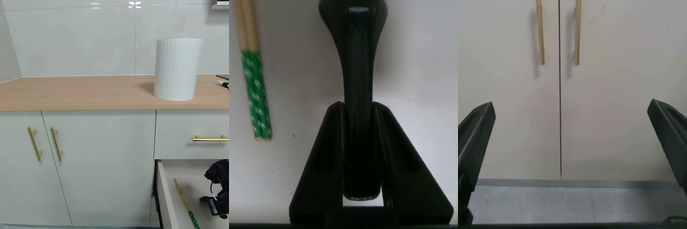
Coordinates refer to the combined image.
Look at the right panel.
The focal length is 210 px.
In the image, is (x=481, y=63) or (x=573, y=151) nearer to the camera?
(x=481, y=63)

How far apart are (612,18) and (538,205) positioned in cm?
74.3

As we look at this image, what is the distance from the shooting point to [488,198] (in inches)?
34.01

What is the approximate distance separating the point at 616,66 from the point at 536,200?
2.119 feet

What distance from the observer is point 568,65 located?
52.3 cm

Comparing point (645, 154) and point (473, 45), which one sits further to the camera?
point (645, 154)

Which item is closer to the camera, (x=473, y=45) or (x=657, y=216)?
(x=473, y=45)

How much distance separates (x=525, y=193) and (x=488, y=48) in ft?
2.11

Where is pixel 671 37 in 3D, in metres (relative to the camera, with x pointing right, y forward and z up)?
(0.226, 0.491, 0.177)

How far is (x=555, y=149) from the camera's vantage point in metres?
0.70

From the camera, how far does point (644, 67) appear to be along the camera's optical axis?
1.751ft

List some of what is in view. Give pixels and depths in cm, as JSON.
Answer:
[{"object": "cabinet doors", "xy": [622, 95], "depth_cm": 57.8}]

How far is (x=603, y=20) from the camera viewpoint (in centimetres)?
46.3

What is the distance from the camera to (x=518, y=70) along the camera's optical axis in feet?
1.73

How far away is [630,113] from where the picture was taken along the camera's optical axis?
0.62 m

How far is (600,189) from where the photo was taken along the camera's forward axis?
909mm

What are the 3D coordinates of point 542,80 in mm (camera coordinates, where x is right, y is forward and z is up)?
(-80, 544, 89)

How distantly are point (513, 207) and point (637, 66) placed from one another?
0.72 m
